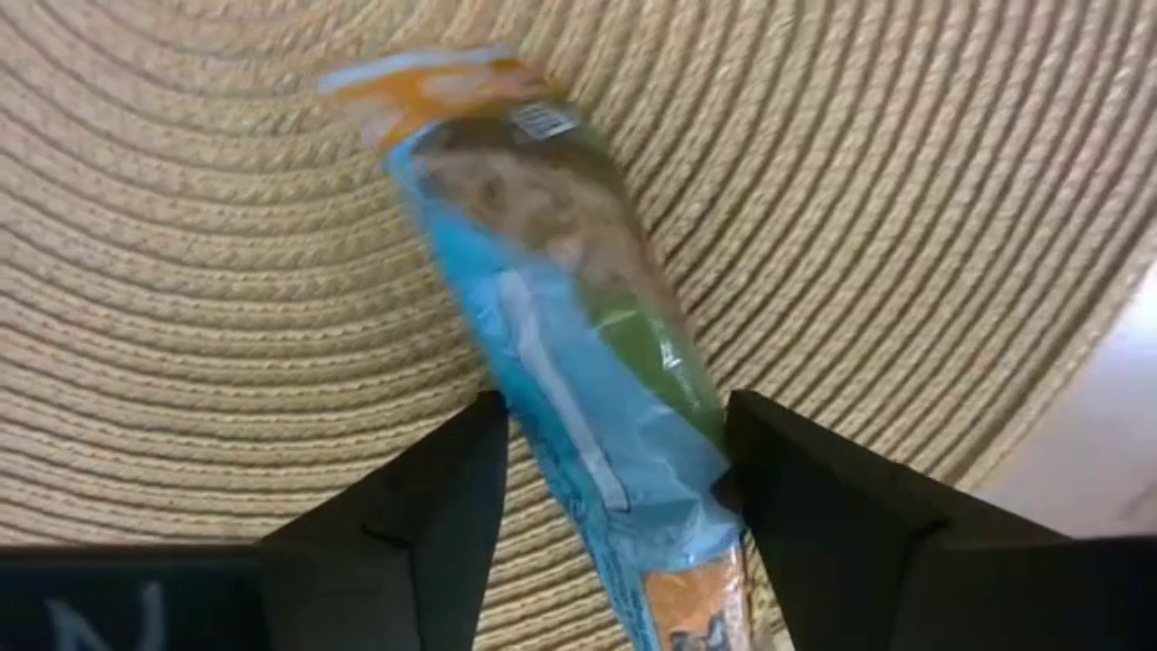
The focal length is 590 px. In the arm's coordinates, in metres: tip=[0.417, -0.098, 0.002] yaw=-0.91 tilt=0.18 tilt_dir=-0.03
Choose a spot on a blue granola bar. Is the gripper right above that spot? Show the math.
Blue granola bar: pixel (570, 344)
Spot straight below the gripper: (631, 420)
Offset right in the picture: about -0.014 m
Offset up in the picture: about 0.020 m
Picture right, in the arm's axes = (cos(yaw), sin(yaw)) = (cos(-0.91), sin(-0.91)) = (0.614, -0.790)
Picture up, in the arm's axes = (-sin(yaw), cos(yaw)) = (0.790, 0.614)
Move = offset right * picture right + offset up * picture up = -0.014 * (0.614, -0.790) + 0.020 * (0.790, 0.614) = (0.007, 0.023) m
Goal = tip + move = (0.417, -0.098) + (0.007, 0.023) = (0.424, -0.075) m
Length of the move = sqrt(0.007^2 + 0.023^2) = 0.024 m
Lined up (within 0.02 m)? 0.024 >= 0.02, so no
